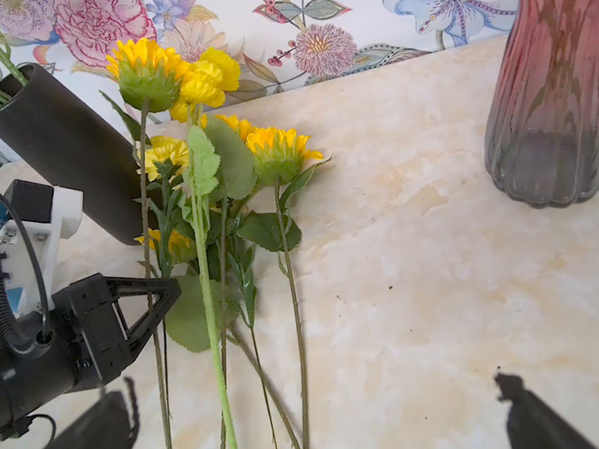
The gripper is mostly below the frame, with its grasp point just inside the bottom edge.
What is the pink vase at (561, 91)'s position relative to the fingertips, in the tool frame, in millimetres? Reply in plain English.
Approximately 164 mm right, 33 mm up and 203 mm forward.
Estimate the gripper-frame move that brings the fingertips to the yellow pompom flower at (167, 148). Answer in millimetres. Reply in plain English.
In the gripper frame, the offset from the fingertips to the yellow pompom flower at (167, 148) is 168 mm left, 54 mm down and 339 mm forward.
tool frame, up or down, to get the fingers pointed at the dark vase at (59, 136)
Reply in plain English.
In gripper coordinates, the vertical direction toward the dark vase at (59, 136) is down.
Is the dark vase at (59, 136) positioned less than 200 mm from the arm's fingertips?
No
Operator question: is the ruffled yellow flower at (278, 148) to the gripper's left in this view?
Yes
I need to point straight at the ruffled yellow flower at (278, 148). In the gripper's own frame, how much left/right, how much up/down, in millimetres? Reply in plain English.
To line the gripper up with the ruffled yellow flower at (278, 148) in its own frame, it should move 46 mm left and 54 mm down.
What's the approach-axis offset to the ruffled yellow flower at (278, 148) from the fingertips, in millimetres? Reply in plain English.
About 341 mm.
